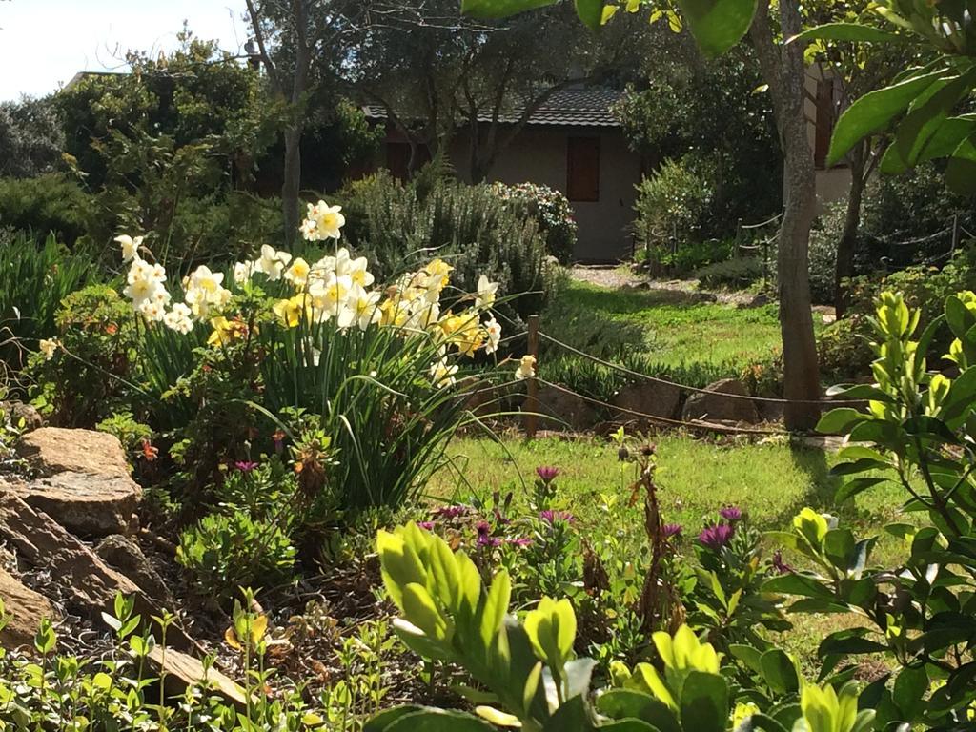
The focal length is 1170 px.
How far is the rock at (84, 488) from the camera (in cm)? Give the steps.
Edge pixels: (11, 486), (140, 486)
Actual size ≈ 35.3 cm
Size in pixels = 140 - 11 = 129 px
Depth = focal length × actual size / size in pixels = 1170 × 35.3 / 129 = 320.2 cm
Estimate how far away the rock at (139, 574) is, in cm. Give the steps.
Edge pixels: (96, 544), (173, 603)
Actual size ≈ 24.5 cm
Size in pixels = √((173 - 96)² + (603 - 544)²) = 97 px
Depth = focal length × actual size / size in pixels = 1170 × 24.5 / 97 = 295.5 cm
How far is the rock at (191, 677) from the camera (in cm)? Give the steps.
Edge pixels: (149, 652), (246, 696)
Actual size ≈ 22.1 cm
Size in pixels = √((246 - 149)² + (696 - 652)²) = 107 px
Depth = focal length × actual size / size in pixels = 1170 × 22.1 / 107 = 241.7 cm
